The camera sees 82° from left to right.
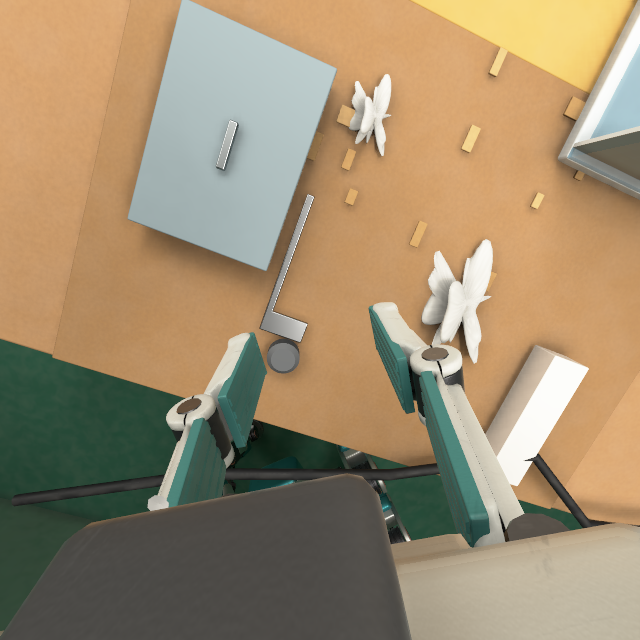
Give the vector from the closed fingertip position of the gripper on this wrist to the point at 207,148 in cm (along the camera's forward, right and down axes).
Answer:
(21.7, -11.7, -19.8)

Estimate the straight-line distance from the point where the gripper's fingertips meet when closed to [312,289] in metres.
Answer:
0.321

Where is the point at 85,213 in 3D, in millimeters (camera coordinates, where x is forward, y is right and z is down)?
(446, -284, -129)

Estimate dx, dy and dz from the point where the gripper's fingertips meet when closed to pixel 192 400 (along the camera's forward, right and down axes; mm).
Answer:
(-40, -44, 12)

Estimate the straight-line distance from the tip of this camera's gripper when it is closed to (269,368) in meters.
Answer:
0.353

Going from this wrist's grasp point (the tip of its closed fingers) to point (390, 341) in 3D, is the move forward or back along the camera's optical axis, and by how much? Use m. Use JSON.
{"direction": "back", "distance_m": 0.030}

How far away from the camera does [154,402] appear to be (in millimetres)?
1300

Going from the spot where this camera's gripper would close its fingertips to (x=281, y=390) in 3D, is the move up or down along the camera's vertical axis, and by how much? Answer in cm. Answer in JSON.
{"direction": "down", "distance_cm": 8.4}

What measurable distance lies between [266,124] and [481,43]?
0.883 feet

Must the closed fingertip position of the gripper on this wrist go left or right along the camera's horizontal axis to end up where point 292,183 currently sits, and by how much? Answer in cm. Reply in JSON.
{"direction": "left", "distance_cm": 2.8}

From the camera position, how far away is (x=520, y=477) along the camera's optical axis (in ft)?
1.762

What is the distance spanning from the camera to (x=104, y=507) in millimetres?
1404

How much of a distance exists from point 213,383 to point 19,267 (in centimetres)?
47.2

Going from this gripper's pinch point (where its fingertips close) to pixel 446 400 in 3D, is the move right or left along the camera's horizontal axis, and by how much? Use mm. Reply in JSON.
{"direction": "right", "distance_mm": 37}

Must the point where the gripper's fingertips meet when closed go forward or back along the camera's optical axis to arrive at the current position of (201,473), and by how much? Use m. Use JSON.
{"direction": "back", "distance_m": 0.063}

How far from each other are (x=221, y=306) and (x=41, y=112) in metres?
0.295

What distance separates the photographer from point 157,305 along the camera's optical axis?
1.579ft

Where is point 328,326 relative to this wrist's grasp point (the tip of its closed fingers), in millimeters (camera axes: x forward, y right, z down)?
(332, 13, -8)

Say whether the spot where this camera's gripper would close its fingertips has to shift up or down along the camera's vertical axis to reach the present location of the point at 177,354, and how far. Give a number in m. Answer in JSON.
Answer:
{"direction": "down", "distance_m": 0.030}

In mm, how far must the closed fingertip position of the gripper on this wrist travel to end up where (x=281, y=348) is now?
316
